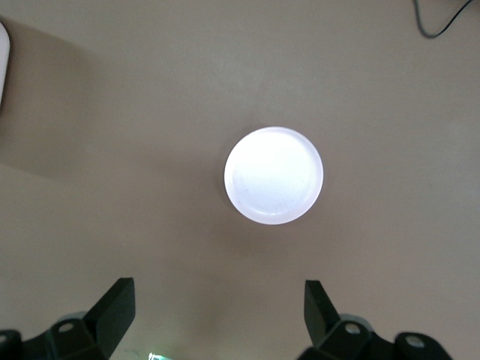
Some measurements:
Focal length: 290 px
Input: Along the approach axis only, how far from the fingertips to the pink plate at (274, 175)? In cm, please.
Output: 40.1cm
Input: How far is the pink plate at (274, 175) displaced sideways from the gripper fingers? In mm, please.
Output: right by 77mm
